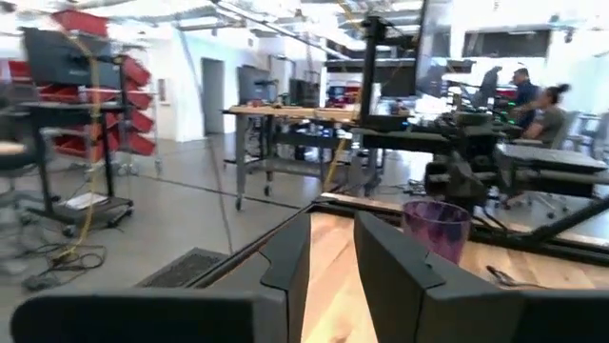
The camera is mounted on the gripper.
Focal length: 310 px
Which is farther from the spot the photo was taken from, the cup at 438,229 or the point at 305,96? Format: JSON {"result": "point at 305,96"}
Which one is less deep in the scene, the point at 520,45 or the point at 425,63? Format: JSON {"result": "point at 425,63"}
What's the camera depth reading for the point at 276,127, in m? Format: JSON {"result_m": 3.5}
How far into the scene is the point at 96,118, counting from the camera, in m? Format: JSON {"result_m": 2.5}
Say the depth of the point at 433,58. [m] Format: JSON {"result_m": 1.2}
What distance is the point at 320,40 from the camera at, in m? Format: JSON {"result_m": 5.8}
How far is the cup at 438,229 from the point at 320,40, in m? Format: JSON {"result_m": 6.0}
